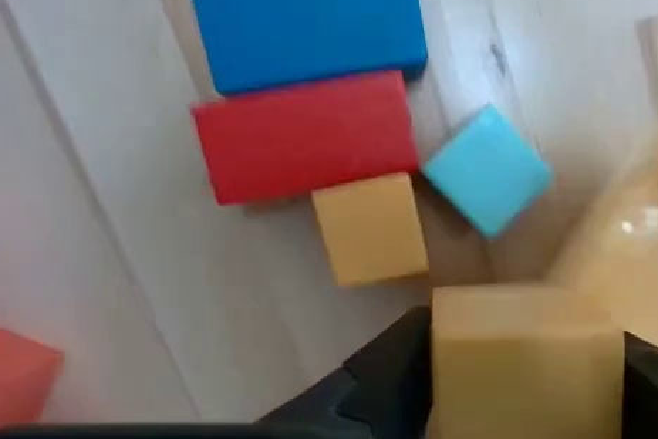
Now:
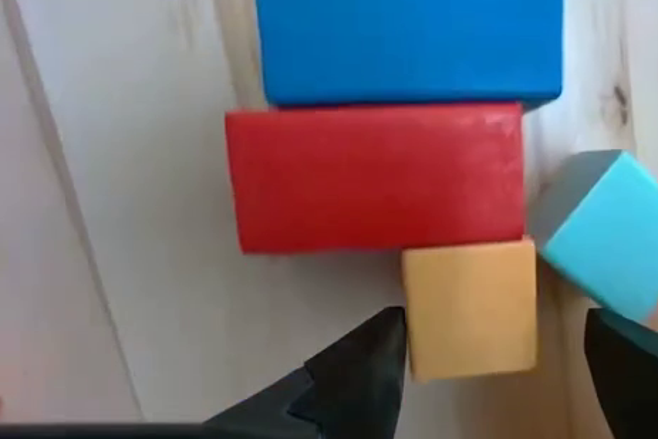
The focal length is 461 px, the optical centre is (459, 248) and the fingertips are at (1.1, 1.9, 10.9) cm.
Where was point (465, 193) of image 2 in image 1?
[365, 143]
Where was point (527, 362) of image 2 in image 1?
[420, 267]
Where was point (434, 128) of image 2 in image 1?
[337, 97]
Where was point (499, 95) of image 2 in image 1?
[382, 65]
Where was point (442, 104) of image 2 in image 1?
[341, 78]
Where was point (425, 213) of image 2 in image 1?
[340, 159]
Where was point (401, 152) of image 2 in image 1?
[316, 118]
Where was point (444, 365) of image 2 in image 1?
[355, 273]
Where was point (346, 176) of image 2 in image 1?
[279, 139]
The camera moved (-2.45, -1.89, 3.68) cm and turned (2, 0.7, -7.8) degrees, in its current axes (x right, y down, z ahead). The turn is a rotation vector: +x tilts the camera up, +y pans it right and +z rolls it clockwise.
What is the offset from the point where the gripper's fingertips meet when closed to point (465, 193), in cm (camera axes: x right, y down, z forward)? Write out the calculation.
In image 1: (365, 143)
Lens distortion: small
Without the rotation = (365, 143) rotated by (-2, -0.7, 7.8) degrees = (374, 147)
Shift in x = 374 - 465 = -91 px
Pixels from centre = 374 - 459 = -85 px
Depth = (focal length × move right - pixels from centre × move ahead) / shift = (461 × (-2.45) - (-85) × 3.68) / (-91) = (-1129.45 - (-312.8)) / (-91) = -816.65 / (-91) = 9.0 cm
Right of the camera = (x - centre x) × depth / focal length = (465 - 459) × 9.0 / 461 = 0.1 cm
Down from the camera = (y - centre y) × depth / focal length = (193 - 248) × 9.0 / 461 = -1.1 cm
Offset = (right, down, depth) - fingertips = (0.1, -1.1, 9.0) - (1.1, 1.9, 10.9) = (-1.0, -3.0, -1.9) cm
Would the fingertips close on that exact spot? no
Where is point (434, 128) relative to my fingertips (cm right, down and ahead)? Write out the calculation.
In image 1: (337, 97)
Lens distortion: small
Without the rotation = (337, 97) rotated by (-2, -0.7, 7.8) degrees = (353, 99)
Shift in x = 353 - 434 = -81 px
Pixels from centre = 353 - 459 = -106 px
Depth = (focal length × move right - pixels from centre × move ahead) / shift = (461 × (-2.45) - (-106) × 3.68) / (-81) = (-1129.45 - (-390.08)) / (-81) = -739.37 / (-81) = 9.1 cm
Right of the camera = (x - centre x) × depth / focal length = (434 - 459) × 9.1 / 461 = -0.5 cm
Down from the camera = (y - centre y) × depth / focal length = (128 - 248) × 9.1 / 461 = -2.4 cm
Offset = (right, down, depth) - fingertips = (-0.5, -2.4, 9.1) - (1.1, 1.9, 10.9) = (-1.6, -4.3, -1.8) cm
Would the fingertips close on that exact spot? no
